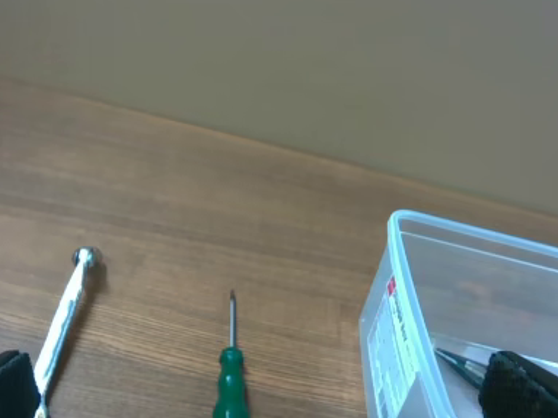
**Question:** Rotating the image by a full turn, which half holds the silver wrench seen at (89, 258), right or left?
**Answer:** Left.

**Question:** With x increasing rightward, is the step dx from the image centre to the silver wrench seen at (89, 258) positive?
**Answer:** No.

